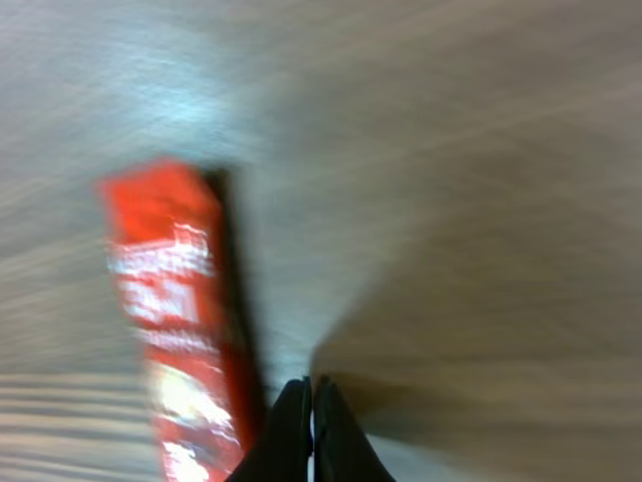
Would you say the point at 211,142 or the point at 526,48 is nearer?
the point at 526,48

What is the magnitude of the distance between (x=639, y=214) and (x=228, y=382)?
85 millimetres

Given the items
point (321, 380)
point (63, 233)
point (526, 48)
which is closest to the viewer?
point (526, 48)

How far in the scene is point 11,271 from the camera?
13.3cm

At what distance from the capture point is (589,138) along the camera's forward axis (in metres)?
0.07

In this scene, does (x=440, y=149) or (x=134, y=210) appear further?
(x=134, y=210)

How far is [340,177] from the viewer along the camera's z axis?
0.09m

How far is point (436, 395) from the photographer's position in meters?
0.09

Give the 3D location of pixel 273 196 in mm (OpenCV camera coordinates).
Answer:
(-10, -10, 92)

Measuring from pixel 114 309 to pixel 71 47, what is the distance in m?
0.07

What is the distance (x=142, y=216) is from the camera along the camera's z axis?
9.8cm

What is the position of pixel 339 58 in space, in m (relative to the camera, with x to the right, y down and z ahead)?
(0.003, -0.034, 0.081)

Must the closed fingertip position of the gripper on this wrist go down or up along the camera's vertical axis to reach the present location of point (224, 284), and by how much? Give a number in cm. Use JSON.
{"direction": "up", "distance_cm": 2.5}

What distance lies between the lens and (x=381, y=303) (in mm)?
88

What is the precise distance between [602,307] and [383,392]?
0.145 feet

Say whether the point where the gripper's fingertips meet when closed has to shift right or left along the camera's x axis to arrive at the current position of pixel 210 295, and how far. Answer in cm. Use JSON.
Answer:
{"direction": "left", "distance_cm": 2.2}

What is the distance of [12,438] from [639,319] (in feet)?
0.63

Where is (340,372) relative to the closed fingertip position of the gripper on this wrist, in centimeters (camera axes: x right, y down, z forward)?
(0.6, -0.6, 0.0)

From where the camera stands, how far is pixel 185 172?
0.10 meters

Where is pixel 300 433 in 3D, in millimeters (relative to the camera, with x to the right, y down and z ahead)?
(-3, 31, 69)

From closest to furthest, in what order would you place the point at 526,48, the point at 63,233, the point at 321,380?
the point at 526,48
the point at 321,380
the point at 63,233

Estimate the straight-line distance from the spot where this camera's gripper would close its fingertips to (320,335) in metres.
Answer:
0.01

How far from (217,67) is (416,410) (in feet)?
0.27

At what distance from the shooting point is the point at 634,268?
0.07m

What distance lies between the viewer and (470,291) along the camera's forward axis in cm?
8.1

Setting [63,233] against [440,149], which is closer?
[440,149]

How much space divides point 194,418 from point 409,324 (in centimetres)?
5.6
